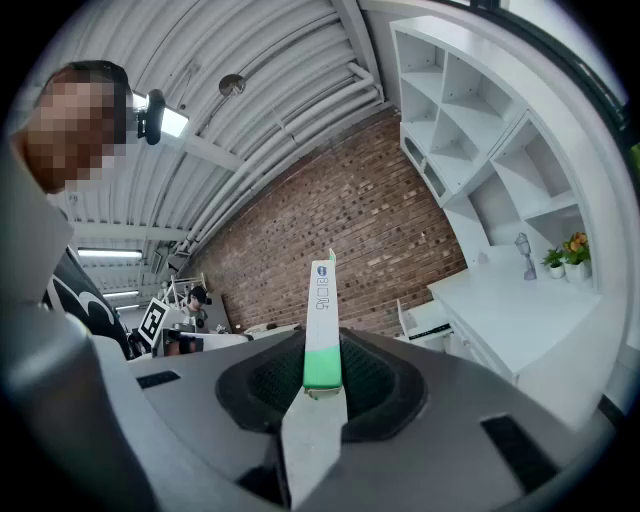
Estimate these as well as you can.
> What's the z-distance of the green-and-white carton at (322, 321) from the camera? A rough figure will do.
0.11 m.
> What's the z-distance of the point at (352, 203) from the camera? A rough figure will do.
1.40 m.
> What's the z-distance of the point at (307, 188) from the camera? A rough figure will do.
1.61 m.
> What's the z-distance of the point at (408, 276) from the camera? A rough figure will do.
1.20 m.
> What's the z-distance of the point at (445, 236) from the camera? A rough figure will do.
1.06 m.
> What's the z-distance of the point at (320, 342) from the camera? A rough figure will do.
0.10 m.
